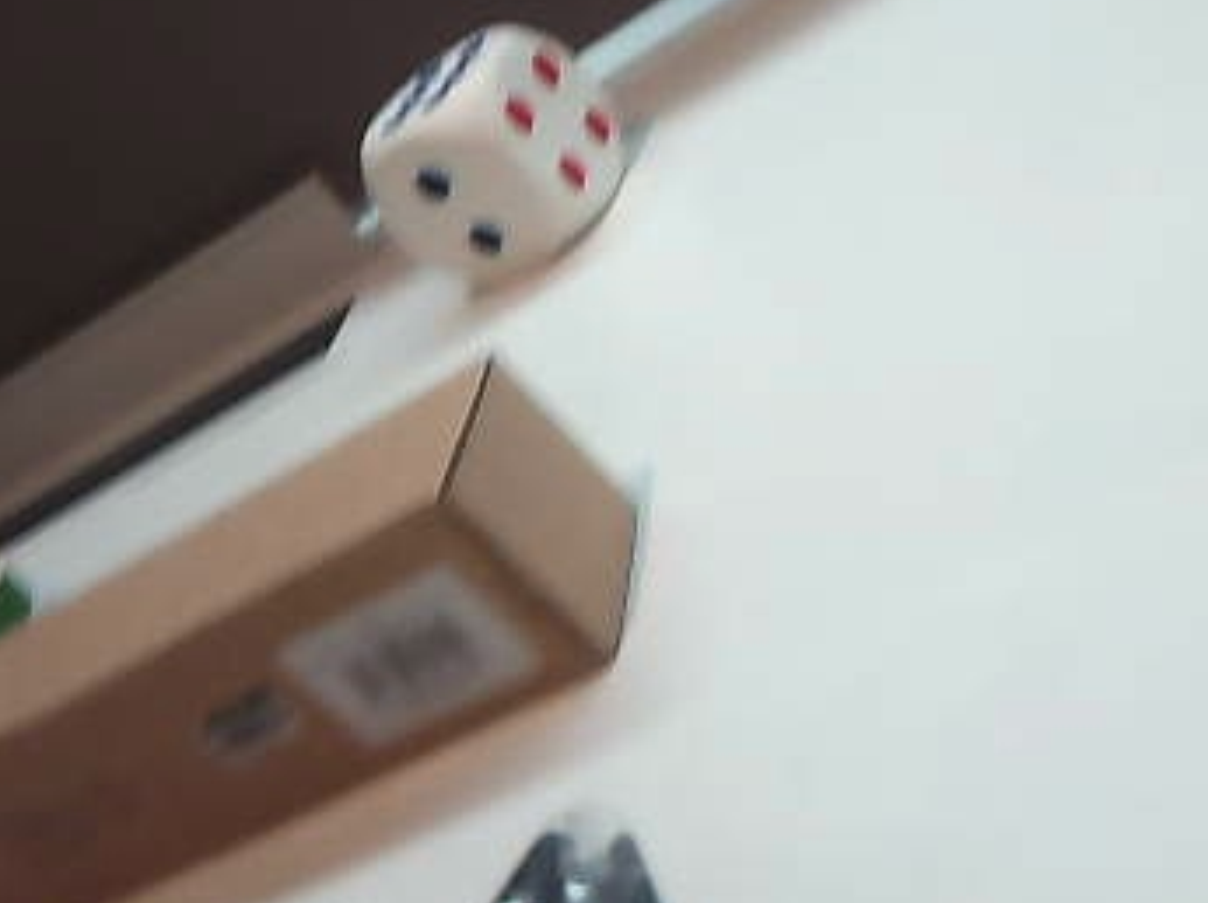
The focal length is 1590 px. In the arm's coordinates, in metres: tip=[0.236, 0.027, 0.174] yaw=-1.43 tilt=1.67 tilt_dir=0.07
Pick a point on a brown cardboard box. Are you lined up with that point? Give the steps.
Brown cardboard box: pixel (428, 575)
Where the gripper would land if it went straight down: below the picture
Offset right in the picture ~ -0.159 m
Offset up in the picture ~ 0.248 m
Picture right, in the arm's axes = (cos(yaw), sin(yaw)) = (cos(-1.43), sin(-1.43)) = (0.140, -0.990)
Picture up, in the arm's axes = (-sin(yaw), cos(yaw)) = (0.990, 0.140)
Move = offset right * picture right + offset up * picture up = -0.159 * (0.140, -0.990) + 0.248 * (0.990, 0.140) = (0.223, 0.192) m
Goal = tip + move = (0.236, 0.027) + (0.223, 0.192) = (0.459, 0.219) m
Distance to move = sqrt(0.223**2 + 0.192**2) = 0.294 m
Lined up (within 0.02 m)? 0.294 >= 0.02, so no
